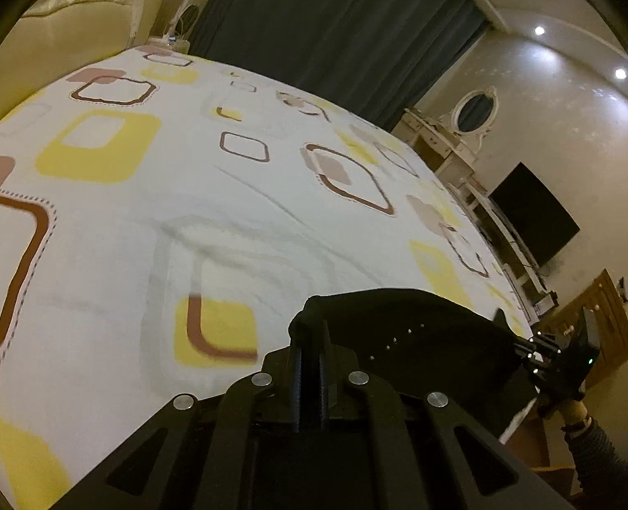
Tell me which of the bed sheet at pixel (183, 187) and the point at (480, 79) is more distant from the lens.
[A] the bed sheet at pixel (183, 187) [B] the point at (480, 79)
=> B
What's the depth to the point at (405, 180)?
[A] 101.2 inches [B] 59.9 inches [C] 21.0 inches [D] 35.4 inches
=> D
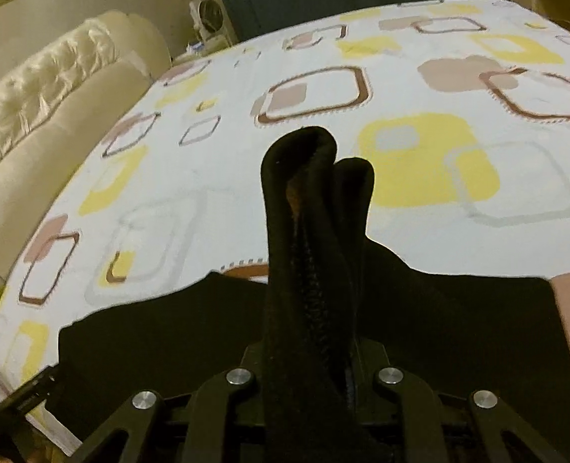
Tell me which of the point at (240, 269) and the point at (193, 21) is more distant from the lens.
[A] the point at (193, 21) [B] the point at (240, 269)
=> A
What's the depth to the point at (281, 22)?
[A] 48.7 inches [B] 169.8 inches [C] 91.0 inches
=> C
